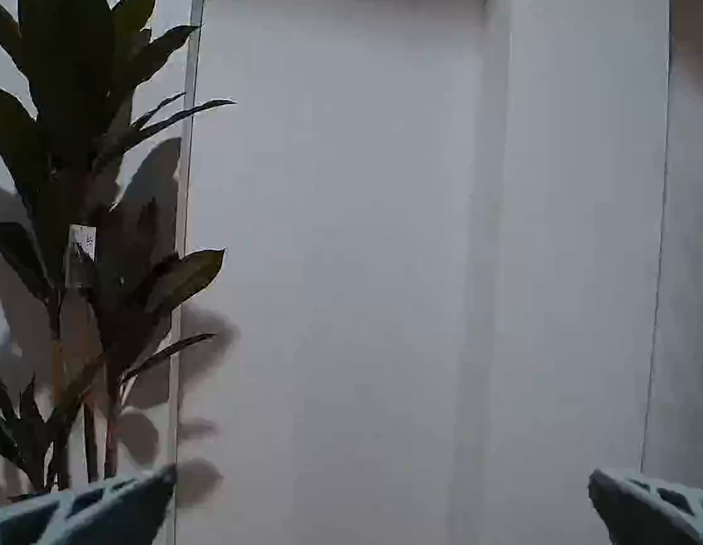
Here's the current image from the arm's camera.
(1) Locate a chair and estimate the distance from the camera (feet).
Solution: This image doesn't seem to have a chair in it.
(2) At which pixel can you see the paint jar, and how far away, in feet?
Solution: I can't tell, because I don't see any paint jar.
(3) From this vantage point, how far off is the little white tag? Measure in feet.
Solution: Approximately 4.1 ft.
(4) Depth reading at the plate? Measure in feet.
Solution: I don't see any plate in this image.
